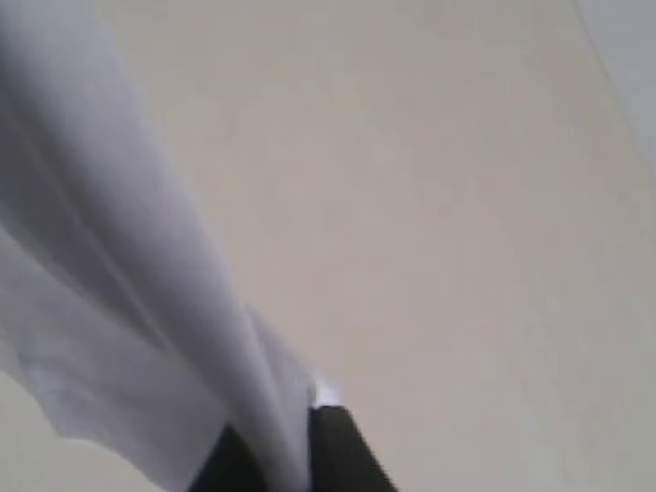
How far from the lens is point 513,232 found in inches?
18.51

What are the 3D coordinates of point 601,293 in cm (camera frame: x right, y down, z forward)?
(16.1, 2.8, 50.3)

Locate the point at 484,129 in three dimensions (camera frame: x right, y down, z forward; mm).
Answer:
(86, -64, 464)

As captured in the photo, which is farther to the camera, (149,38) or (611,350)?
(611,350)

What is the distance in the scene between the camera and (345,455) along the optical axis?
0.100m

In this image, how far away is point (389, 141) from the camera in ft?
1.410

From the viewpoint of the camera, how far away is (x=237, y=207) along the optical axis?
1.256 ft

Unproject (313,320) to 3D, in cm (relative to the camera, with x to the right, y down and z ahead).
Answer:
(-0.7, 3.6, 40.1)

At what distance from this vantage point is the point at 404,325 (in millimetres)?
429

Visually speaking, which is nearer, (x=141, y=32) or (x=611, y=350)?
(x=141, y=32)

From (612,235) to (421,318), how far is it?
15.0 cm

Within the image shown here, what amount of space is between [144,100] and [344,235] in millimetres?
118

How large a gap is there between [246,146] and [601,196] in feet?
0.770

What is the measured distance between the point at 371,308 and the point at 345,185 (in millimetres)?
63

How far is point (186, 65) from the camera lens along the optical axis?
37.4 centimetres

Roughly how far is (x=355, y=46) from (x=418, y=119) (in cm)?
5.1

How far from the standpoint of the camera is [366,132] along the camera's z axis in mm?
422

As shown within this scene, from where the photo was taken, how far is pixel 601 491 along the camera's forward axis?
1.615ft

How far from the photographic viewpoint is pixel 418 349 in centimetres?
43.2

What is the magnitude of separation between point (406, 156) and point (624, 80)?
0.477ft
